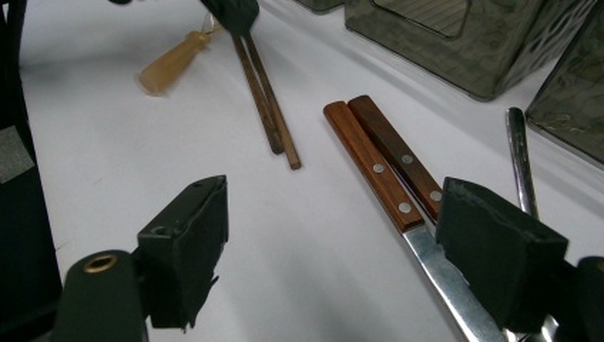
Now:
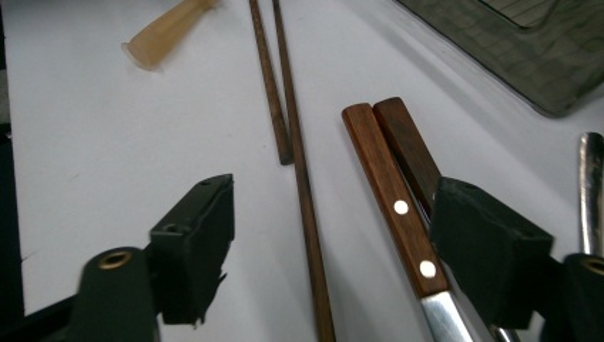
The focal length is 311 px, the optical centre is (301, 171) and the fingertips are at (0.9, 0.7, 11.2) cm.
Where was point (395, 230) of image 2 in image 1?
[376, 185]
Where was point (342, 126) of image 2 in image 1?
[324, 120]
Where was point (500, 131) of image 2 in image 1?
[448, 114]
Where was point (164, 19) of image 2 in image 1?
[168, 55]
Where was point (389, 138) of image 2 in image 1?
[363, 123]
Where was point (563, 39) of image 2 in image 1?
[478, 44]
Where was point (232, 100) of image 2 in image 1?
[229, 111]
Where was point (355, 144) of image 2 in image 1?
[336, 130]
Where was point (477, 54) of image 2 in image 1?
[423, 63]
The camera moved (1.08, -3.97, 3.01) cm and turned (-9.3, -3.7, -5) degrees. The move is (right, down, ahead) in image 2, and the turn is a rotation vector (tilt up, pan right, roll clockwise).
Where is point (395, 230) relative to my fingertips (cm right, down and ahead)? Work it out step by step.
Same point in image 1: (376, 185)
Lens distortion: small
Without the rotation = (376, 185) rotated by (9.3, 3.7, 5) degrees = (399, 142)
Shift in y = 142 − 230 = -88 px
Pixels from centre = 142 − 171 = -29 px
Depth = (focal length × move down − pixels from centre × move ahead) ÷ shift = (311 × (-3.97) − (-29) × 3.01) ÷ (-88) = (-1234.67 − (-87.29)) ÷ (-88) = -1147.38 ÷ (-88) = 13.0 cm
Right of the camera = (x − centre x) × depth ÷ focal length = (395 − 301) × 13.0 ÷ 311 = 3.9 cm
Down from the camera = (y − centre y) × depth ÷ focal length = (230 − 171) × 13.0 ÷ 311 = 2.5 cm
From the fingertips = (right, down, depth) − fingertips = (3.9, 2.5, 13.0) − (0.9, 0.7, 11.2) = (3.0, 1.8, 1.8) cm
Would closing now pinch that exact spot? no
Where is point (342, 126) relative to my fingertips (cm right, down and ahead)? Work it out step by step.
Same point in image 1: (324, 120)
Lens distortion: small
Without the rotation = (324, 120) rotated by (9.3, 3.7, 5) degrees = (353, 69)
Shift in y = 69 − 126 = -57 px
Pixels from centre = 69 − 171 = -102 px
Depth = (focal length × move down − pixels from centre × move ahead) ÷ shift = (311 × (-3.97) − (-102) × 3.01) ÷ (-57) = (-1234.67 − (-307.02)) ÷ (-57) = -927.65 ÷ (-57) = 16.3 cm
Right of the camera = (x − centre x) × depth ÷ focal length = (342 − 301) × 16.3 ÷ 311 = 2.1 cm
Down from the camera = (y − centre y) × depth ÷ focal length = (126 − 171) × 16.3 ÷ 311 = -2.4 cm
From the fingertips = (right, down, depth) − fingertips = (2.1, -2.4, 16.3) − (0.9, 0.7, 11.2) = (1.2, -3.1, 5.1) cm
Would closing now pinch that exact spot? no
